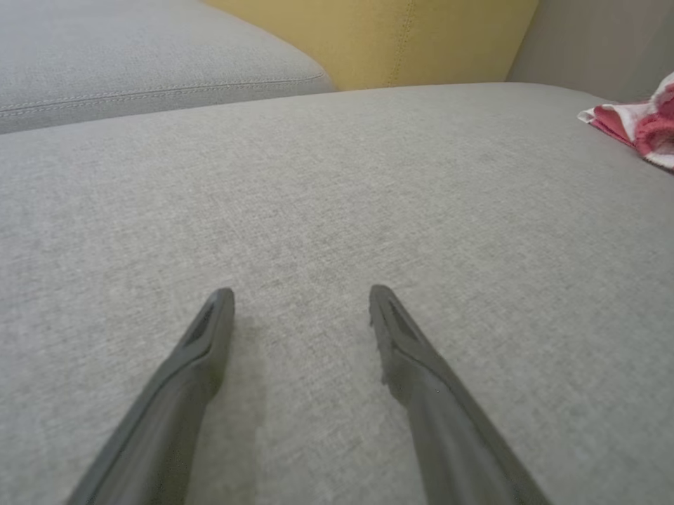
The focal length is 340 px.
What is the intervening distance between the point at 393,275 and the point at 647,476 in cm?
9.0

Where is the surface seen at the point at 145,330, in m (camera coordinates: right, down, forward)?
(-0.057, 0.023, 0.095)

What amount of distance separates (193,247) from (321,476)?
0.286 feet

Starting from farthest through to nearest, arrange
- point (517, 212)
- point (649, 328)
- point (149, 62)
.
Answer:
1. point (149, 62)
2. point (517, 212)
3. point (649, 328)

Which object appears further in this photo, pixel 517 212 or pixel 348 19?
pixel 348 19

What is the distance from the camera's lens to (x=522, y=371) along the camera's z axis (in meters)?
0.11

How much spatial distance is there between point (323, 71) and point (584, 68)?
1.377 ft

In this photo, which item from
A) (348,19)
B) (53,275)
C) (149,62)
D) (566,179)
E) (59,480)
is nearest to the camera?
(59,480)

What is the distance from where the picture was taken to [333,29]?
22.20 inches

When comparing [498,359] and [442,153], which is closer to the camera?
[498,359]

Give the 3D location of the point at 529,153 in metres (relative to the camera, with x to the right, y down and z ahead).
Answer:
(0.123, -0.064, 0.236)

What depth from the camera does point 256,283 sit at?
11.5 centimetres

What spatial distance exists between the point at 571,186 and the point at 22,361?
261 millimetres

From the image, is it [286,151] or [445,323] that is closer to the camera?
[445,323]

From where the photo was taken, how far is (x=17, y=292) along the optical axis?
0.319ft

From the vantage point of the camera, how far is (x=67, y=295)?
99mm

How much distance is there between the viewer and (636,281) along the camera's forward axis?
155 mm

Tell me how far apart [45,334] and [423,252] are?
13.1cm

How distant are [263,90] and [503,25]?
400 millimetres

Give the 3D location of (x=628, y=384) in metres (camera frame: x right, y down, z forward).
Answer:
(0.093, 0.043, 0.114)

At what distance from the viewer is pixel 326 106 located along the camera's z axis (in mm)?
267

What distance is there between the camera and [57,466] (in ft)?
0.22

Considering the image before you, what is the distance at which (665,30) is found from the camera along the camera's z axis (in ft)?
1.71
